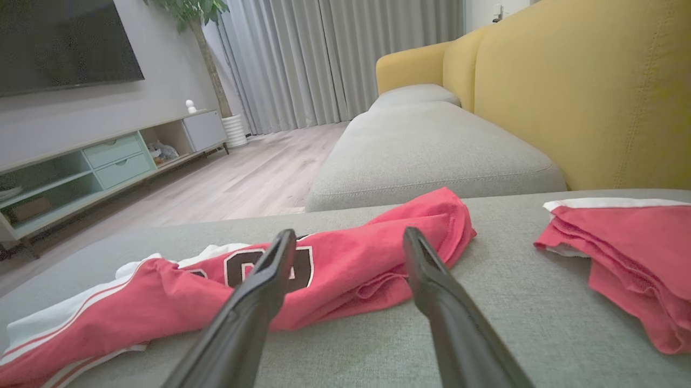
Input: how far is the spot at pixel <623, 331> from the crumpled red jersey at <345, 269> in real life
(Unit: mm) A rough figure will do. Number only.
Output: 191
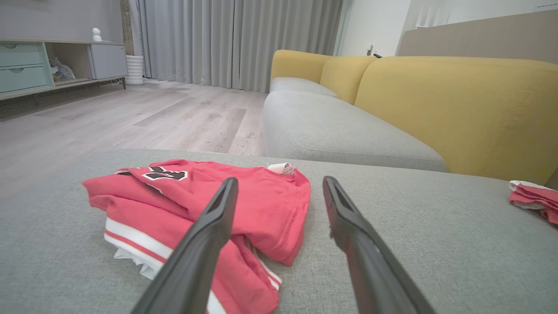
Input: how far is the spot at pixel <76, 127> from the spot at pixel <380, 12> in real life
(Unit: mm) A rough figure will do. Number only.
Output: 2618
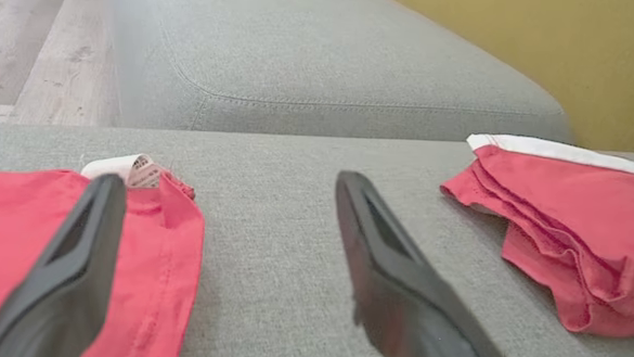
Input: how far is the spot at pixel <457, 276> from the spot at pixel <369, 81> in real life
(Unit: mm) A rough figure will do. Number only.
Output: 392
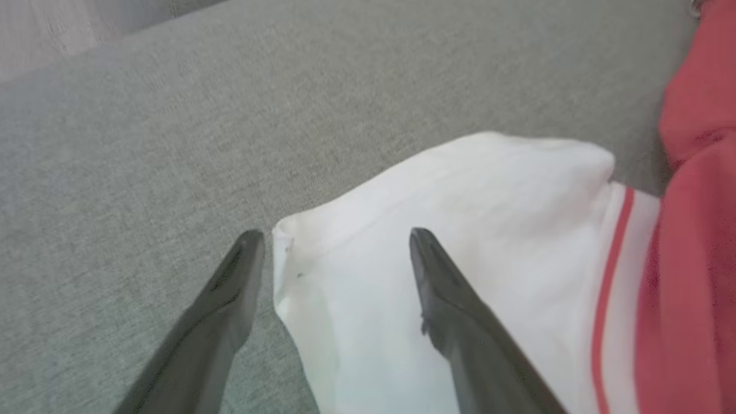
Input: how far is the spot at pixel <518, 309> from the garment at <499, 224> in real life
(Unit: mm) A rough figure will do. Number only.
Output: 28
